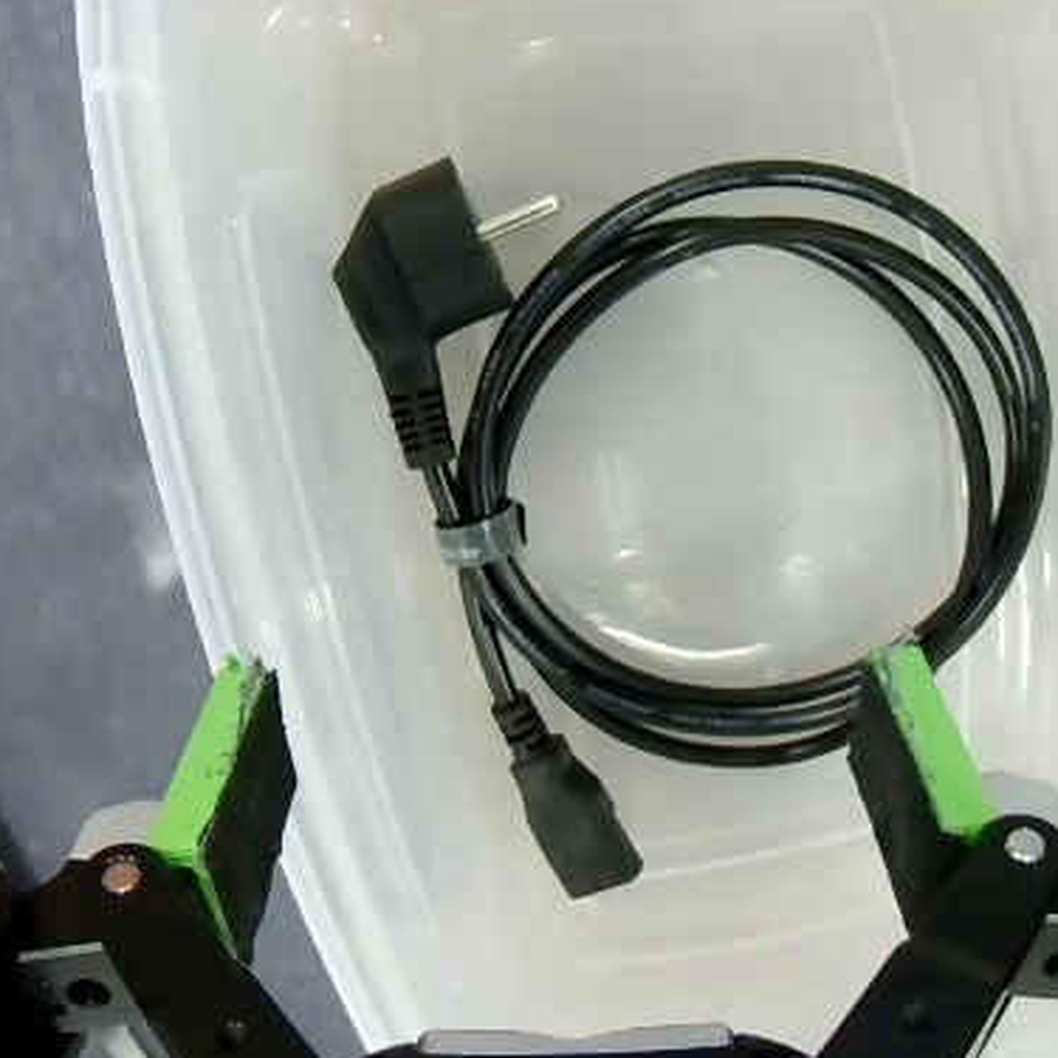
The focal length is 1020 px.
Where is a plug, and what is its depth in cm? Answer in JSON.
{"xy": [416, 275], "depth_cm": 21.7}
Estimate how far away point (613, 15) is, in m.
0.239
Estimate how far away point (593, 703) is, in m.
0.265
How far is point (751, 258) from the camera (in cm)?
25.2
